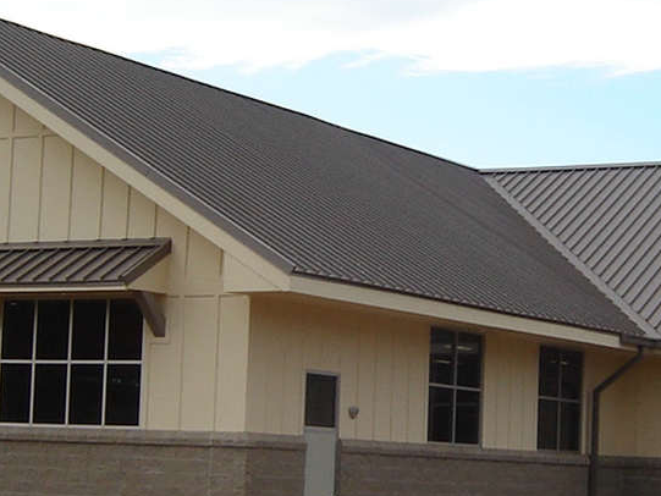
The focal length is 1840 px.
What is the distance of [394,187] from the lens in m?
26.4

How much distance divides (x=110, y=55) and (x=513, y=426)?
23.8ft

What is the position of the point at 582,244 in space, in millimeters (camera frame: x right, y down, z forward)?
(3980, -48, 28917)

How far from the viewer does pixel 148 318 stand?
19.3 m

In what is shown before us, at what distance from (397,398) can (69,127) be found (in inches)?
197

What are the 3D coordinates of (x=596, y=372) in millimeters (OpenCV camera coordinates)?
(3792, 1766, 25995)

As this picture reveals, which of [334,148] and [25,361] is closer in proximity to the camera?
[25,361]

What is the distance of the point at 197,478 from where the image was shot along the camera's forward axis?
19.3m

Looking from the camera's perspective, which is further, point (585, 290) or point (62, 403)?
point (585, 290)

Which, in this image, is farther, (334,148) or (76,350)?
(334,148)

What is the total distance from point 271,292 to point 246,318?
69cm

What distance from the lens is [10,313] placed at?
68.2 ft

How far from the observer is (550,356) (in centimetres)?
2481

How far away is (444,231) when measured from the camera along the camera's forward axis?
2500 cm

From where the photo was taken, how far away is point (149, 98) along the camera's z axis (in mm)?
23167

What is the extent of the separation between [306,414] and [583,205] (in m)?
11.7

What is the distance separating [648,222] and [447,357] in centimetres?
796

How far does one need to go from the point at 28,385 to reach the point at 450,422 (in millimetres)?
5236

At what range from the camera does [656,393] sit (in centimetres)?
2600

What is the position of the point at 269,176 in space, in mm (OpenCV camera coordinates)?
(-740, -867, 22398)

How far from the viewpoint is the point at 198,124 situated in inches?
915
